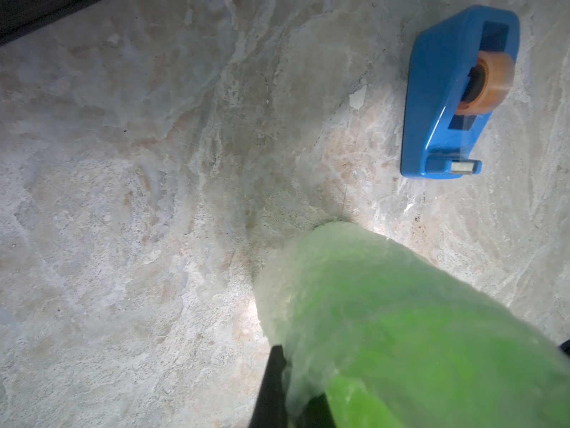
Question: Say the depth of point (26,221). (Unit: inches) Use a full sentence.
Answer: The distance between the lens and point (26,221) is 7.4 inches.

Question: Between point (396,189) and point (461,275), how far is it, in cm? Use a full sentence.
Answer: Measured in 3D, the distance from point (461,275) to point (396,189) is 13.9 centimetres.

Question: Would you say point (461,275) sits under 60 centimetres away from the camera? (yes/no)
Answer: yes

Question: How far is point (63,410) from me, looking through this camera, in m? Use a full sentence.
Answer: Point (63,410) has a depth from the camera of 0.229 metres.

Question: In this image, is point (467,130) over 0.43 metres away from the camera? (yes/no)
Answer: no

